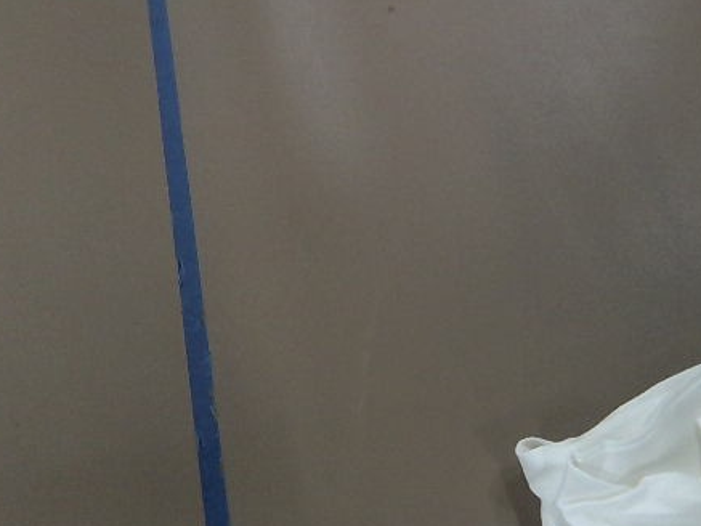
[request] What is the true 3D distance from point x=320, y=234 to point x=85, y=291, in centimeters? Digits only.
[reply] 11.0
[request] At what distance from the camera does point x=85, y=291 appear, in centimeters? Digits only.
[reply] 35.3
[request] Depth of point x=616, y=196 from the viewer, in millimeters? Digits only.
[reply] 346
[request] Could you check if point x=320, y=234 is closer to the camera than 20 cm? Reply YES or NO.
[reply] NO
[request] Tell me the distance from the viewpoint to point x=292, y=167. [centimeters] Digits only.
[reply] 36.8
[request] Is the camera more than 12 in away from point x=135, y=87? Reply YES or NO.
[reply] YES
